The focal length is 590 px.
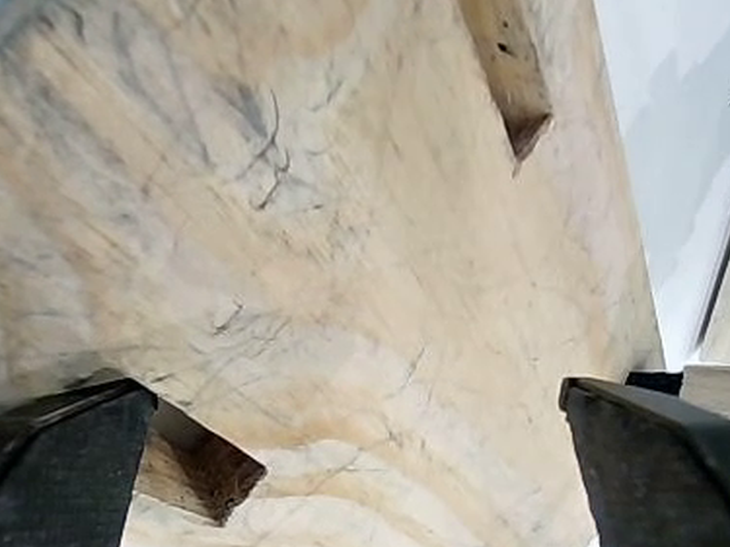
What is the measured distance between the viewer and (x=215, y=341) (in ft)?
0.314

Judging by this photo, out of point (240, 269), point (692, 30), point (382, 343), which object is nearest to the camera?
point (240, 269)

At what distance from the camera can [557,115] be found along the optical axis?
5.20 inches

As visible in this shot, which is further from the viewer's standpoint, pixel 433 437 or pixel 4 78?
pixel 433 437

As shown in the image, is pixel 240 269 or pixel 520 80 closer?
pixel 240 269

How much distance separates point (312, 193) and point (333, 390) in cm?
4.0

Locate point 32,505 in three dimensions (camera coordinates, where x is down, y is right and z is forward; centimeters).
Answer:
(2.6, -3.7, 6.3)

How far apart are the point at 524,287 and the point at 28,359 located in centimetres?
10.7

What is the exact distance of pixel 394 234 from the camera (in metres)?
0.112

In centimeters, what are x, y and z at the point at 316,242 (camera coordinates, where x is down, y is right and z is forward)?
(-0.5, -0.8, 10.2)

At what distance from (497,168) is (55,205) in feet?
0.273

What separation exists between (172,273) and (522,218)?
0.265ft

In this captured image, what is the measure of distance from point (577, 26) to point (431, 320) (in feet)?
0.214

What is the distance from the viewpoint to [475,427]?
15.3 centimetres

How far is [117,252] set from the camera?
82mm

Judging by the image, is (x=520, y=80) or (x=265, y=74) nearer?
(x=265, y=74)

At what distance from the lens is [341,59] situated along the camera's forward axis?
0.093 metres

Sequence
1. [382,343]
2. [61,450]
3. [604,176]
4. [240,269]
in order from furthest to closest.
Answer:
[604,176]
[382,343]
[240,269]
[61,450]

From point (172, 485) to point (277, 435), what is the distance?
21 millimetres

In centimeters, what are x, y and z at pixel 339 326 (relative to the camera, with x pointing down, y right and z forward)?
(1.0, -0.5, 11.1)

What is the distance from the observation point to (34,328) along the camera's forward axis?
0.078 meters

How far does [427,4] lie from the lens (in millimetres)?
101

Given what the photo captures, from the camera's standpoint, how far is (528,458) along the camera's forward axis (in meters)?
0.178
